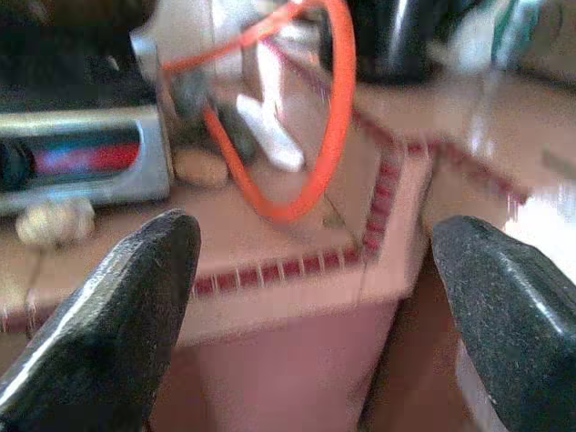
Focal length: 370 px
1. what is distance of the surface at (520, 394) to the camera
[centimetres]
Approximately 6.7 centimetres.
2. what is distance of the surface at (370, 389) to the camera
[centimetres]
Approximately 67.5 centimetres.
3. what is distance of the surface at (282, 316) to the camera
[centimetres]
Approximately 35.3 centimetres.
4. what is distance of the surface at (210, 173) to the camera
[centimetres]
Approximately 41.3 centimetres.
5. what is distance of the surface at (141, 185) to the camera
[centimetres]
Approximately 35.4 centimetres.
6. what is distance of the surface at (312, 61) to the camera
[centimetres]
Approximately 50.0 centimetres.
